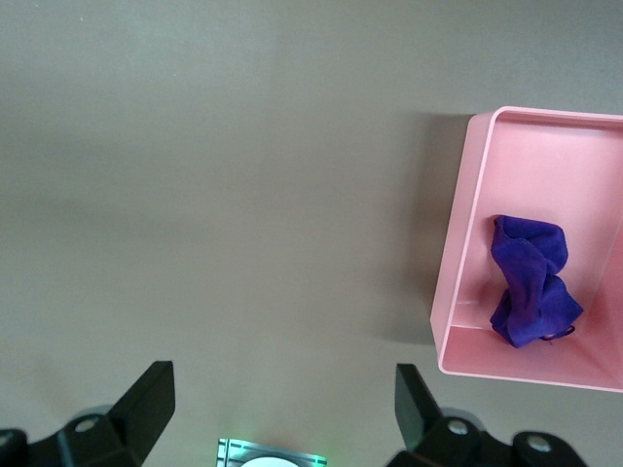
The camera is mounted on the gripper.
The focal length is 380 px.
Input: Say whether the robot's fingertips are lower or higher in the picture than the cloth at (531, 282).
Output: Lower.
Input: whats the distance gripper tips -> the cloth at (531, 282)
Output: About 42.7 cm.
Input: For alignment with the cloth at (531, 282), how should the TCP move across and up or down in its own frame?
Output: 29.1 cm to the right, then 3.8 cm down.
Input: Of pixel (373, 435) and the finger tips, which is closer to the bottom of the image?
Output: Pixel (373, 435).
